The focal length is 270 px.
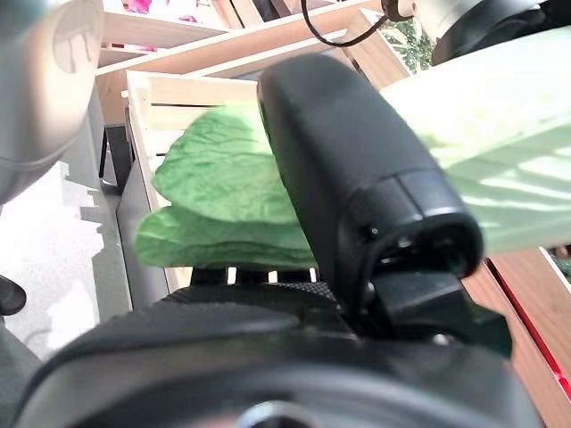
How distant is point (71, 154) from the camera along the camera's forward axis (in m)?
0.782

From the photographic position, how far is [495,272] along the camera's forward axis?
0.399m

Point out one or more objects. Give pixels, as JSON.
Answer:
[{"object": "green leaves", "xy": [224, 205]}]

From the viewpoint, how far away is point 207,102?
1.857 ft

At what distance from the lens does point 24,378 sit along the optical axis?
50.7cm

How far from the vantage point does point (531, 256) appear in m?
0.356

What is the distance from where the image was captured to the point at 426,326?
55 millimetres
